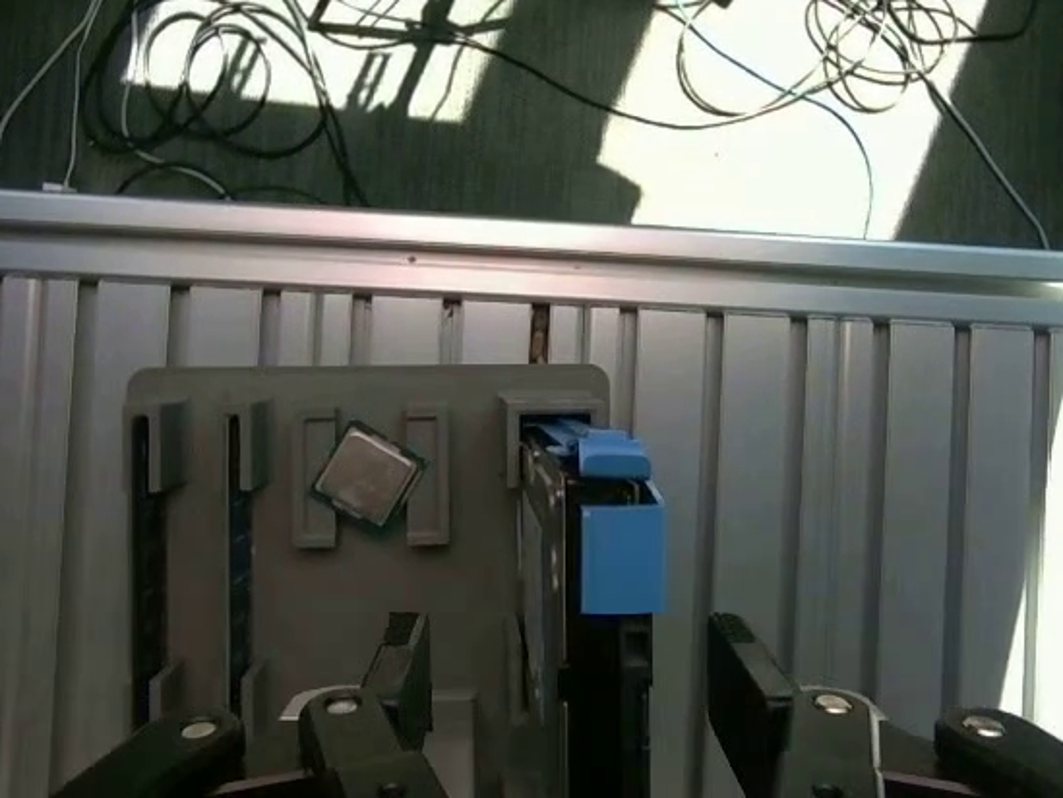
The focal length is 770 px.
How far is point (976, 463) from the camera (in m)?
0.358
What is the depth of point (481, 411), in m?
0.334
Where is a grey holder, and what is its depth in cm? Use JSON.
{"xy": [471, 452], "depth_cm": 33.2}
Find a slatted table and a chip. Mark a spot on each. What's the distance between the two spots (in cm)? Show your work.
Slatted table: pixel (878, 471), depth: about 35.6 cm
Chip: pixel (368, 475), depth: about 32.0 cm
Gap across the image: about 23.0 cm
Depth gap = 35.6 - 32.0 = 3.6 cm
Straight-line distance = sqrt(gap across the image^2 + depth gap^2) = sqrt(23.0^2 + 3.6^2) = 23.3 cm
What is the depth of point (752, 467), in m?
0.352
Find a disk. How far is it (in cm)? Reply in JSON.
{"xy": [608, 551], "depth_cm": 18.5}
